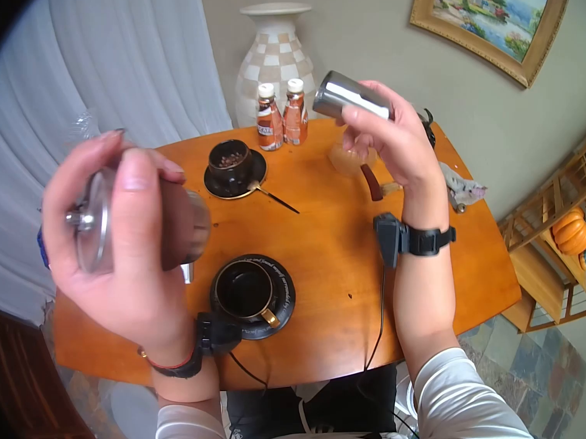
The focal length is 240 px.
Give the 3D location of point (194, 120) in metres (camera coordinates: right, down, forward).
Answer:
(-0.652, -0.637, 1.355)

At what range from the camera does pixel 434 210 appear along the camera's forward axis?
241 mm

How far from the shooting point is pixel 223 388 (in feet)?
1.029

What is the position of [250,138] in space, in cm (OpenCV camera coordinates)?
(-11.3, -20.8, 58.3)

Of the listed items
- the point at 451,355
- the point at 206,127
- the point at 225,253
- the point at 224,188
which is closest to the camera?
the point at 451,355

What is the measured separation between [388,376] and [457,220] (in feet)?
1.320

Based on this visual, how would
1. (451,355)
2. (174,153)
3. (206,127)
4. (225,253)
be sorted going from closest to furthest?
(451,355), (225,253), (174,153), (206,127)

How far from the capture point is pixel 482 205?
45.9 cm

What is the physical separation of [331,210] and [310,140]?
19.6cm

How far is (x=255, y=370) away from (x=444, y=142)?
2.400ft

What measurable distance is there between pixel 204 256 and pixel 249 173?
19.5 cm

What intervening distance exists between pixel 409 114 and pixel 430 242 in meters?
0.151

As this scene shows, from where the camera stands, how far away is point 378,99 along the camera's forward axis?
213mm

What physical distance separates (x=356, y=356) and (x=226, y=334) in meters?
0.253

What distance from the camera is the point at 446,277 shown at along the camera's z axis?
258 millimetres

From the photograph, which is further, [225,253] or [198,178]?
[198,178]

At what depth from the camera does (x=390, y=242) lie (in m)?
0.277

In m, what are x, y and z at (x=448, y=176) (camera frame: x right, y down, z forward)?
(0.377, -0.111, 0.486)

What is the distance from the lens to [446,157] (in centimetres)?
54.1

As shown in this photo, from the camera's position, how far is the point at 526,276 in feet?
2.250

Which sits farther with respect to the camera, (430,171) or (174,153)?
(174,153)

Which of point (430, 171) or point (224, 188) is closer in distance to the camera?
point (430, 171)

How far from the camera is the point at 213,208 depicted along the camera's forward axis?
474mm
